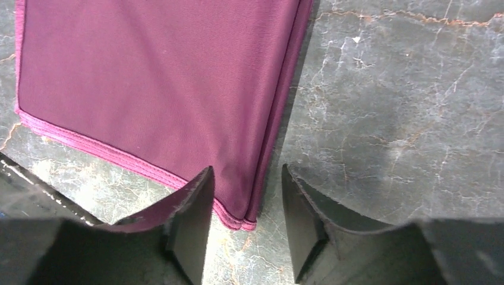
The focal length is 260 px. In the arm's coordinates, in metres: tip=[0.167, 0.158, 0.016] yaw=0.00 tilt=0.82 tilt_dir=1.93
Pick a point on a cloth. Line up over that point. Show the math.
Cloth: pixel (154, 77)
Spot straight below the gripper: (251, 170)
Offset right in the picture ≈ -0.074 m
Offset up in the picture ≈ 0.059 m
Picture right, in the arm's axes = (cos(yaw), sin(yaw)) = (cos(0.00), sin(0.00)) = (1.000, 0.000)
Picture up, in the arm's axes = (-sin(yaw), cos(yaw)) = (0.000, 1.000)
Move = offset right × picture right + offset up × picture up = -0.074 × (1.000, 0.000) + 0.059 × (0.000, 1.000) = (-0.074, 0.059) m
Target = tip + move = (0.167, 0.158) + (-0.074, 0.059) = (0.093, 0.217) m
Distance to move = √((-0.074)² + 0.059²) = 0.095 m
Already lined up (within 0.02 m)? 0.095 ≥ 0.02, so no
